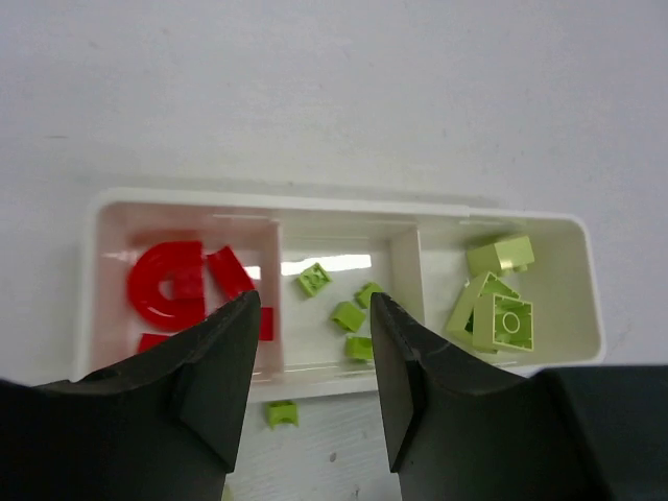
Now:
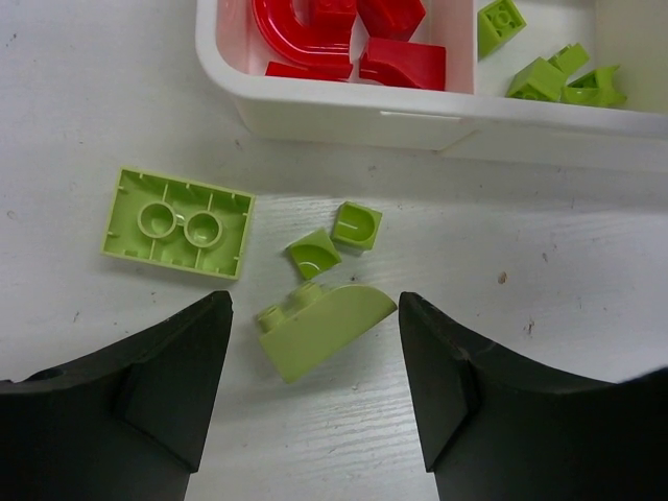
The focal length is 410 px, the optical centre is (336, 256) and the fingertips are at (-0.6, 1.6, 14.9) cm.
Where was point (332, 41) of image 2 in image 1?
[191, 312]
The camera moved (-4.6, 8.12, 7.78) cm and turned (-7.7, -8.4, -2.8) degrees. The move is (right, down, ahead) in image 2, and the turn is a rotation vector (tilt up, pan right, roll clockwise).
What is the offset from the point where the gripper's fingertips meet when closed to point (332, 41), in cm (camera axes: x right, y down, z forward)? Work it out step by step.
Same point in image 1: (191, 312)
Lens distortion: small
With the camera's turn undone = (191, 312) rotated by (7.7, 8.4, 2.8) degrees = (256, 250)
Shift in y = 250 - 41 = 209 px
Pixels from centre = 250 - 256 = -6 px
Depth = (focal length * move down - pixels from centre * move ahead) / shift = (410 * 8.12 - (-6) * 7.78) / 209 = (3329.2 - (-46.68)) / 209 = 3375.88 / 209 = 16.2 cm
Right of the camera = (x - centre x) * depth / focal length = (332 - 336) * 16.2 / 410 = -0.2 cm
Down from the camera = (y - centre y) * depth / focal length = (41 - 256) * 16.2 / 410 = -8.5 cm
Offset = (right, down, depth) - fingertips = (-0.2, -8.5, 16.2) - (-0.6, 1.6, 14.9) = (0.4, -10.1, 1.3) cm
Between the fingers? no
